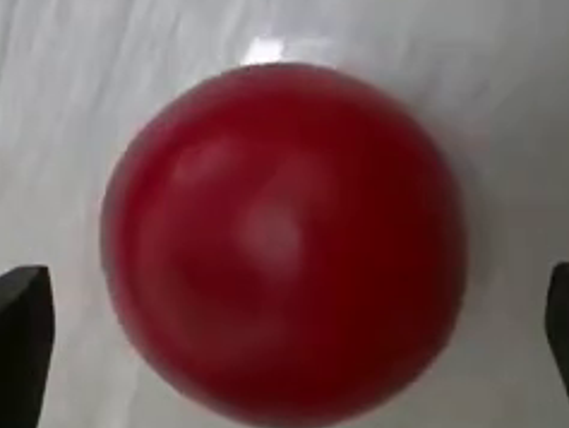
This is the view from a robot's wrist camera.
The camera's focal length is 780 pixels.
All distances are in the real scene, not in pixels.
Q: What distance is there between point (464,8) and point (322,119)?
A: 6.3 cm
Q: From the camera, how far is point (34,376)?
A: Its depth is about 9.8 cm.
Q: Checking: how far is point (34,376) from point (54,70)?
A: It's about 11.0 cm.
Q: How far would I have to move to get from point (510,306) to point (337,275) in a straight line?
A: About 7.0 cm.
Q: Guess how far point (337,275) is from the lens.
A: Approximately 12.4 cm.
Q: Less than 40 cm between the lens and point (510,306)? Answer yes or no.
A: yes
Q: Taking 30 cm as the threshold, is point (464,8) beyond it from the camera? Answer yes or no.
A: no
Q: Between point (322,119) and point (54,70), which is nearer the lens?
A: Point (322,119) is the nearer one.
